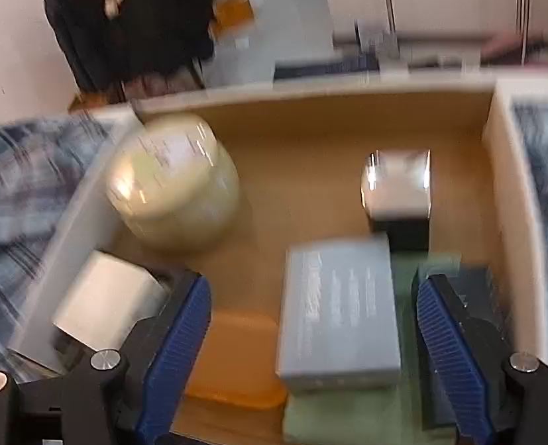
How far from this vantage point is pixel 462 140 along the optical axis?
8.58 inches

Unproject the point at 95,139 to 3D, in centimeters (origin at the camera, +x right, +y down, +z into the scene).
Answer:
(-15.6, -6.8, 32.5)

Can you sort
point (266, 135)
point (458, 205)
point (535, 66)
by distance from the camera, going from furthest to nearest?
point (535, 66) → point (266, 135) → point (458, 205)

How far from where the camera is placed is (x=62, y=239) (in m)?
0.216

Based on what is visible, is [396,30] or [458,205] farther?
[396,30]

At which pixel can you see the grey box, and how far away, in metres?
[339, 316], 0.158 metres

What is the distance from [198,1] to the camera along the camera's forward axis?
1218 mm

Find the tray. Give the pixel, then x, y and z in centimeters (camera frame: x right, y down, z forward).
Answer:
(508,210), at (10.9, -0.3, 16.8)

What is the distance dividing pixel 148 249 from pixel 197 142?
0.075 metres

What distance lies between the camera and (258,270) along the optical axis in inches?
8.45

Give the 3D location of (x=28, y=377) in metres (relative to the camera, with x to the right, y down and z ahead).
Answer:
(-0.160, 0.105, 0.216)

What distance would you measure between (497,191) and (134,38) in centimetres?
136.0

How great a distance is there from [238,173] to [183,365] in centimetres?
17.7

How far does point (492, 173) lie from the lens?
0.650 feet

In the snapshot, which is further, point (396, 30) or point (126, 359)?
point (396, 30)

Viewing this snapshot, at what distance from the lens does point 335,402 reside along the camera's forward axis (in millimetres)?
154

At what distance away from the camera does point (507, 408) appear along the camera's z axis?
0.207 feet

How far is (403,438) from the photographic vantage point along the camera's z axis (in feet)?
0.450

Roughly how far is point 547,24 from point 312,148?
5.000 ft
